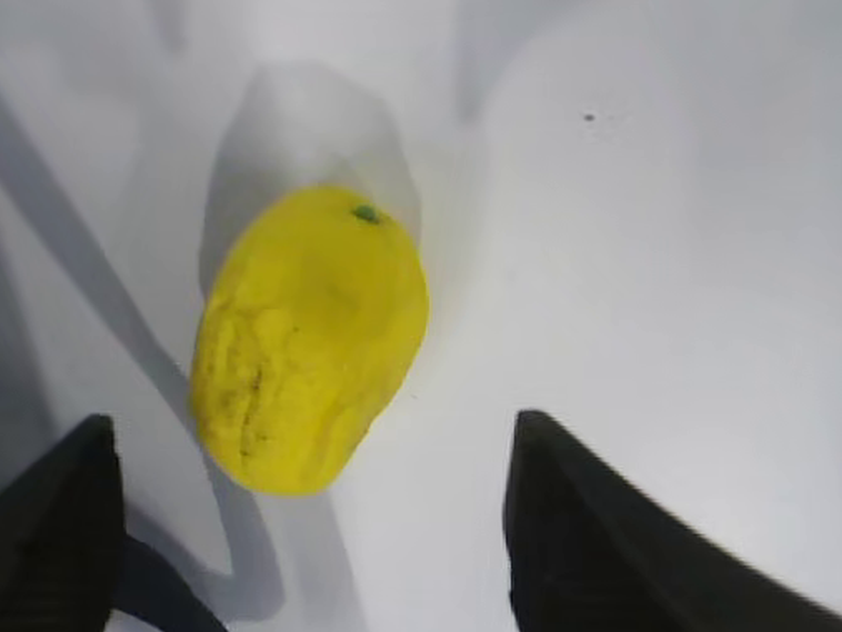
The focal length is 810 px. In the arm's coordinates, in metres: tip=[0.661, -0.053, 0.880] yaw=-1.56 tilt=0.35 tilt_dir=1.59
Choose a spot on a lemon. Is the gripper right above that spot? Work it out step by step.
Lemon: at (310, 335)
Spot straight below the gripper: (386, 330)
Error right in the image ≈ -0.014 m
Error up in the image ≈ -0.001 m
Image right, in the arm's axes = (cos(yaw), sin(yaw)) = (cos(-1.56), sin(-1.56)) = (0.011, -1.000)
Image up, in the arm's axes = (-sin(yaw), cos(yaw)) = (1.000, 0.011)
Move = error right × image right + error up × image up = -0.014 × (0.011, -1.000) + (-0.001) × (1.000, 0.011) = (-0.001, 0.014) m
Goal = tip + move = (0.661, -0.053) + (-0.001, 0.014) = (0.660, -0.039) m
Length of the move = √((-0.001)² + 0.014²) = 0.014 m
Lined up (within 0.02 m)? 0.014 < 0.02, so yes
